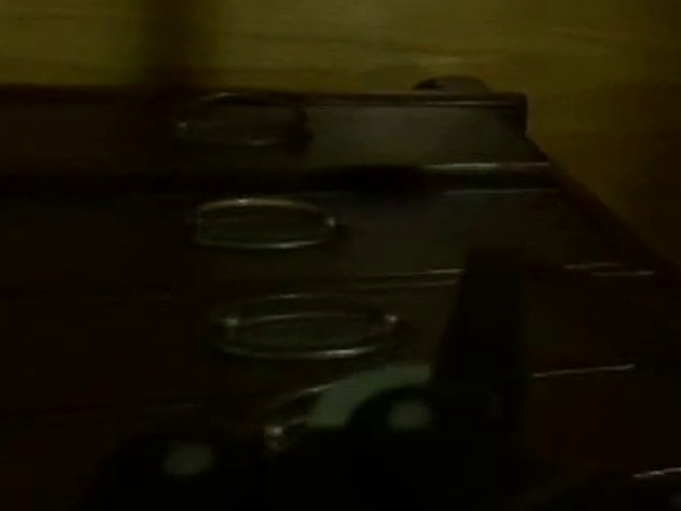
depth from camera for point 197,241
80.8 cm
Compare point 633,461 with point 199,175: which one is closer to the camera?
point 633,461
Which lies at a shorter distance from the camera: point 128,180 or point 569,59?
point 128,180
